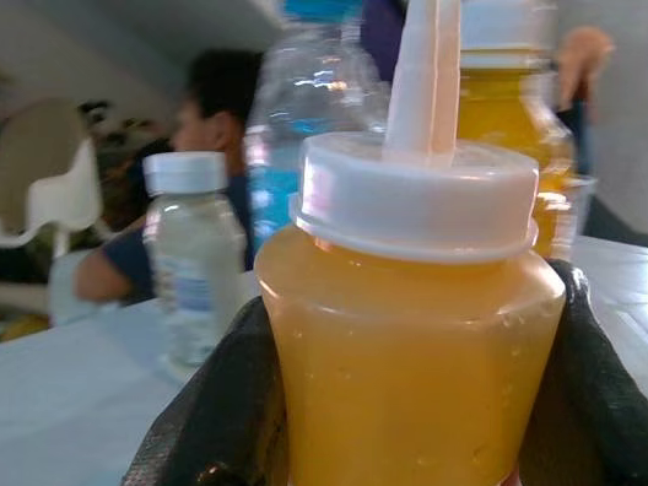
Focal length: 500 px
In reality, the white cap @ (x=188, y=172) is 0.02 m wide.
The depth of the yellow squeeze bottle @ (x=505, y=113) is 0.14 m.
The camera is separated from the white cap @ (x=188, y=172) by 0.27 m.
